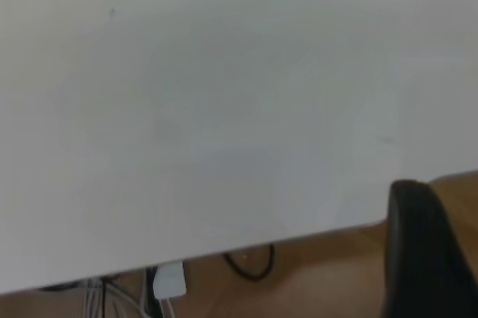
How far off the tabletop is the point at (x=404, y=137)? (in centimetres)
0.0 cm

